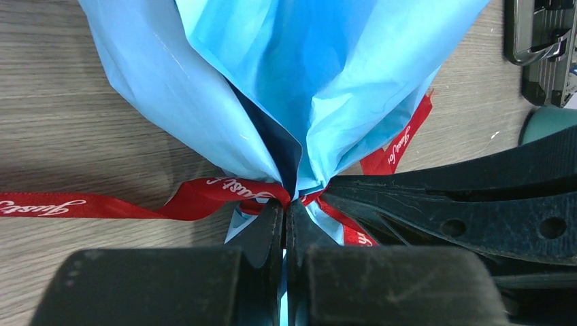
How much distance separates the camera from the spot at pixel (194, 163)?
174 millimeters
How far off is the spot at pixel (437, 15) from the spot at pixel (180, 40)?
83 millimeters
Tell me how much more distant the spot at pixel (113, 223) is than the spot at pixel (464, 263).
123 millimeters
